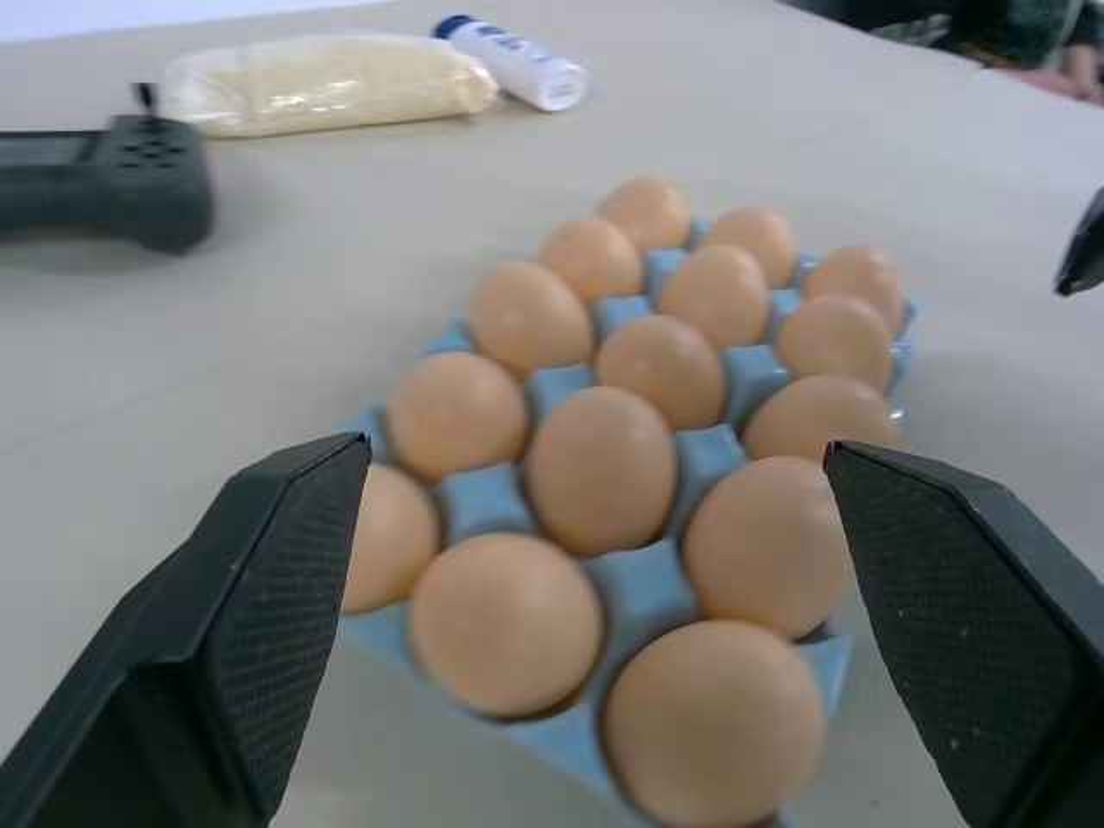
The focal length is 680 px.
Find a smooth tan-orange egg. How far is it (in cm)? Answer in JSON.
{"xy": [599, 464], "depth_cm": 17.8}
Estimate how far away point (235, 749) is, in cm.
6.2
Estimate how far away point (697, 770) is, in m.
0.129
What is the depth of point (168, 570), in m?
0.064
